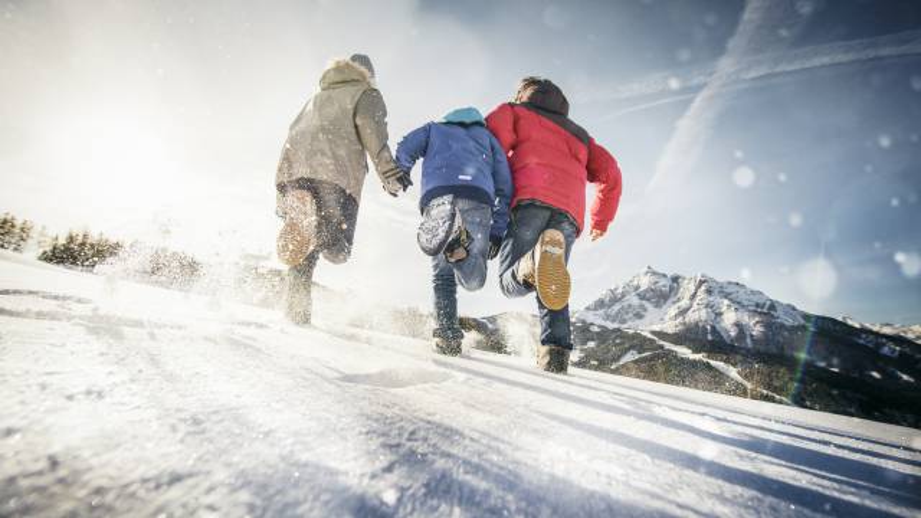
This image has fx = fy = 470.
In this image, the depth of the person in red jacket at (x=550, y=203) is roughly 2.29 m.
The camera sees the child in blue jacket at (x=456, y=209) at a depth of 2.01 m.
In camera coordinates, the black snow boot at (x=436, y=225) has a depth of 1.97 m.
